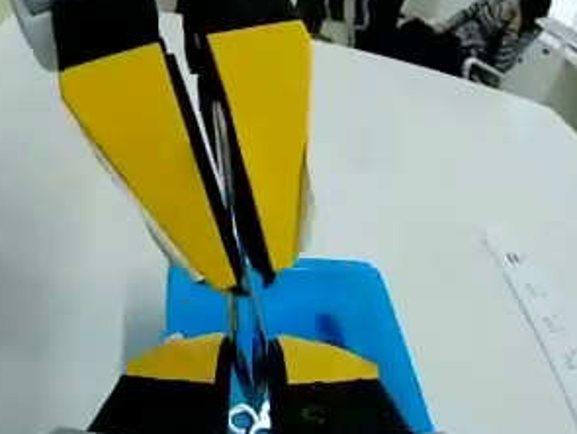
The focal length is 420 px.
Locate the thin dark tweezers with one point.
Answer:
(229, 194)

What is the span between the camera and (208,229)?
0.071m

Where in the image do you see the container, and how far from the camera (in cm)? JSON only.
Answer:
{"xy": [341, 321], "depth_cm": 25.6}

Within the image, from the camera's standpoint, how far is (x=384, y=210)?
375mm

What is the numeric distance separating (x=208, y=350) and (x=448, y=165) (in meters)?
0.445

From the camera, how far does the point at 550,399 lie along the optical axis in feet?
0.854

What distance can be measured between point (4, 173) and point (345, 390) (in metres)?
0.298

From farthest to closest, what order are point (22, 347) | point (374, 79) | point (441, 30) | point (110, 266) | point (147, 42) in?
point (441, 30)
point (374, 79)
point (110, 266)
point (22, 347)
point (147, 42)

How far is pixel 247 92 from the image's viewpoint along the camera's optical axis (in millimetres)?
75

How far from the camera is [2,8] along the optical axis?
77.30 inches

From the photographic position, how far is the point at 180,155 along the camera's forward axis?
0.231 ft

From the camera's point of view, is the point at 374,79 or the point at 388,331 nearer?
the point at 388,331

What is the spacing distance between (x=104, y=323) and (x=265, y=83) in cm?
19.5

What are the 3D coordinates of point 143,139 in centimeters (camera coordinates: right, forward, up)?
(-2.6, 6.9, 1.3)

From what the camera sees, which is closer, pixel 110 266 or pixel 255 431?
pixel 255 431

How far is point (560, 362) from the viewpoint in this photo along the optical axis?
291 millimetres

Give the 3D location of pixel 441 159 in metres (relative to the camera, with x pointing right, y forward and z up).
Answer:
(0.189, 0.484, 0.066)

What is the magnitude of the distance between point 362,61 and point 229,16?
0.642 metres

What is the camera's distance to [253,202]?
0.242ft
